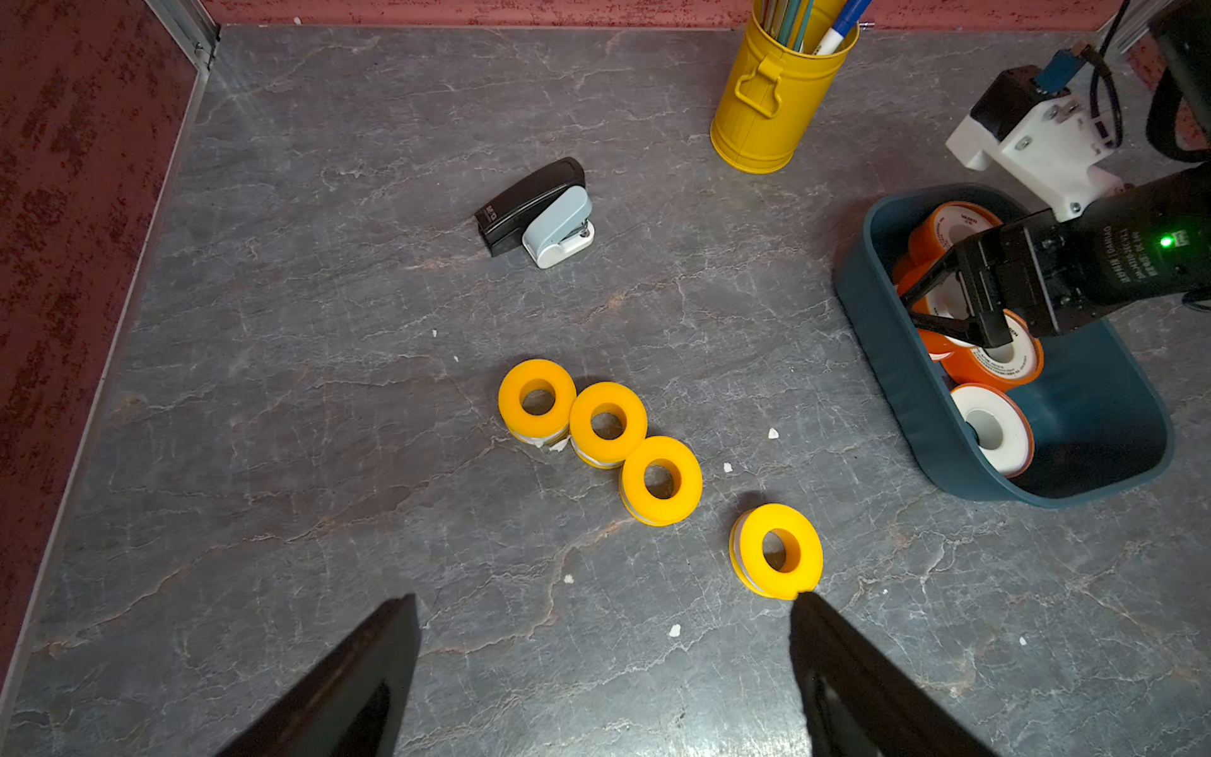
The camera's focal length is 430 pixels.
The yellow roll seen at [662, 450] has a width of 5.6 cm.
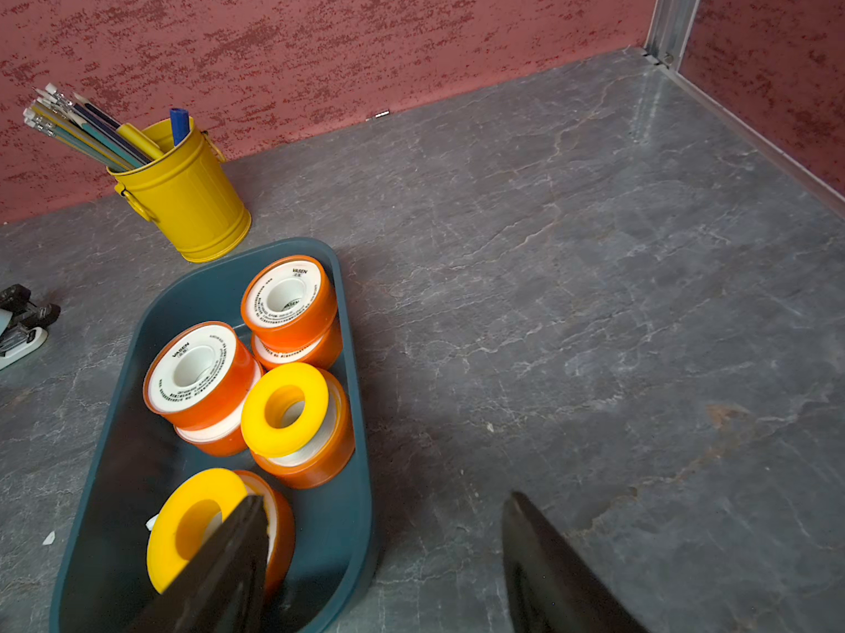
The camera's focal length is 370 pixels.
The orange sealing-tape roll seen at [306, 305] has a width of 6.5 cm.
